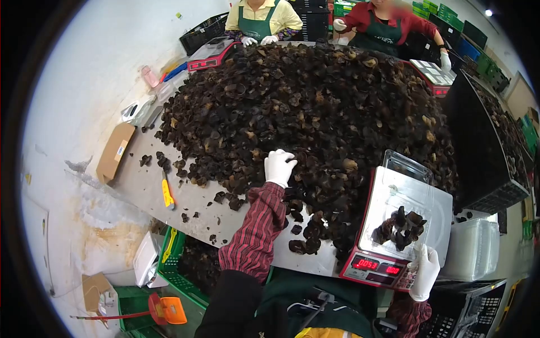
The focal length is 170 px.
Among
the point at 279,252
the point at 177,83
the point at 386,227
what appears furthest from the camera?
the point at 177,83

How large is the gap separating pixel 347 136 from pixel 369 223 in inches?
11.70

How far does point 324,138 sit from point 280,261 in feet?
1.299

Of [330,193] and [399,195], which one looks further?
[330,193]

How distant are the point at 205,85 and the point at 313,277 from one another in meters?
0.788

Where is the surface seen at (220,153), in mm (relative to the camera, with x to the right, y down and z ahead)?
(-225, -85, 566)

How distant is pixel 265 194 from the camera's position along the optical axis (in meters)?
0.392

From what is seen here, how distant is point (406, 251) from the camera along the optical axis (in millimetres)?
314

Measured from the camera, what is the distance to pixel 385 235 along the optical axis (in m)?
0.332

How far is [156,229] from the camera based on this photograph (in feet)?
4.508

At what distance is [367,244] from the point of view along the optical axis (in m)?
0.345

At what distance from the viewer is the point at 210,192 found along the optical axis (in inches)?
21.69

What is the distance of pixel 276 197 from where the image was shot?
15.86 inches

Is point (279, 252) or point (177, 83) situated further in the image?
point (177, 83)

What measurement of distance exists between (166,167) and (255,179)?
44.4 centimetres

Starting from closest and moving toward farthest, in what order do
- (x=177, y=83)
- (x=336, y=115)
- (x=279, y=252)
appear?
(x=279, y=252)
(x=336, y=115)
(x=177, y=83)

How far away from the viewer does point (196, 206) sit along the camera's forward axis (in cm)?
54.2

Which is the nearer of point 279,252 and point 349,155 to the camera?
point 279,252

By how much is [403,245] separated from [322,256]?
22.6 centimetres

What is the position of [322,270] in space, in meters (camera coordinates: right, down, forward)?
(0.104, 0.261, 0.427)

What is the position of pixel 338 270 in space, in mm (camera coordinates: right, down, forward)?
(153, 263, 425)

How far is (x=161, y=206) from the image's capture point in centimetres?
56.3

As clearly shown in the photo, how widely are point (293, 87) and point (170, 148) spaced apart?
60.6 centimetres
